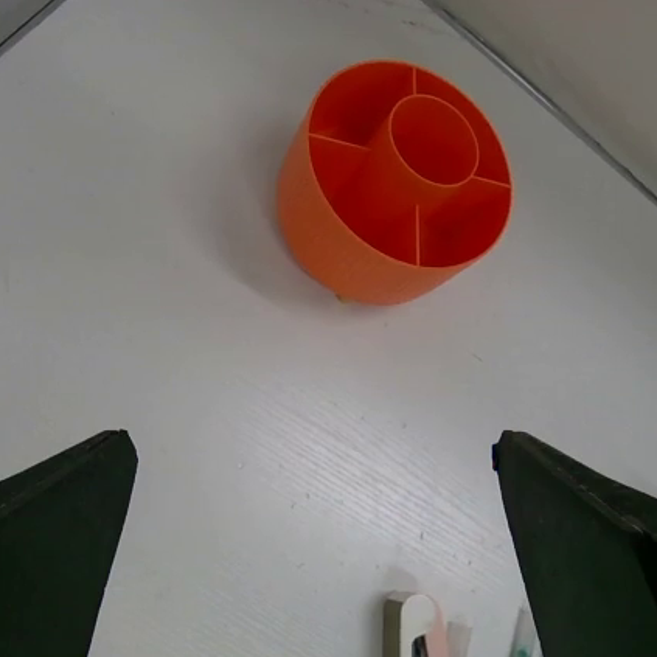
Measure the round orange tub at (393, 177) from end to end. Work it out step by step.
Physical span ≈ 16.2 cm
Opposite edges: (339, 295), (451, 84)
Apparent span = √((451 - 339)² + (295 - 84)²) = 239 px
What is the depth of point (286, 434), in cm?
41.0
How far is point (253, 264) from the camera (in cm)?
43.0
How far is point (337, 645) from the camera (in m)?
0.390
